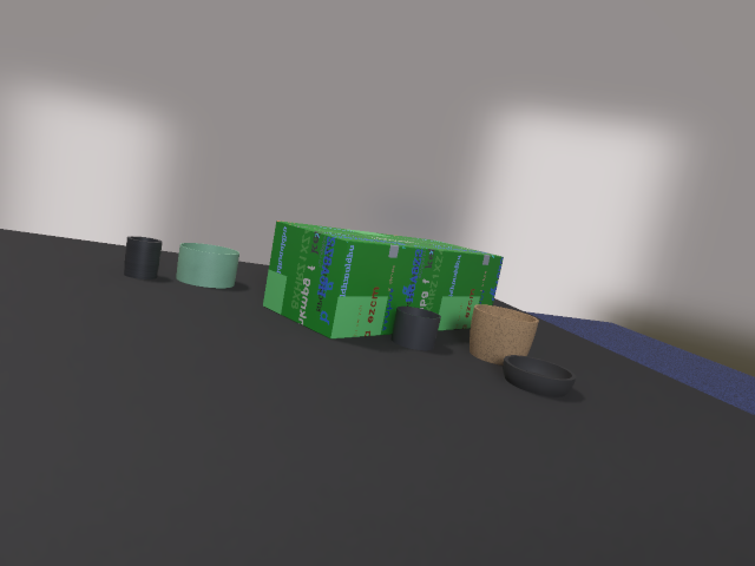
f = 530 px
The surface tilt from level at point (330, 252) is 90°.
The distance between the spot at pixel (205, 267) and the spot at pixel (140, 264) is 6.2 centimeters.
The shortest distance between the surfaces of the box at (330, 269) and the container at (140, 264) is 12.4 centimeters.
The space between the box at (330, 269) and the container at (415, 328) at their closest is 0.6 centimeters.
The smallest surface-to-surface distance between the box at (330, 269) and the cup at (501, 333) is 5.0 centimeters.
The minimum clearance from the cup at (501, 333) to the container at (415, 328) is 3.0 centimeters.
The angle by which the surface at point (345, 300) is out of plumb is 0°.
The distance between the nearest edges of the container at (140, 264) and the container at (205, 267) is 1.8 centimeters.
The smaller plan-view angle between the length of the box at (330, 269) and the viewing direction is 43°.
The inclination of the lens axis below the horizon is 9°.
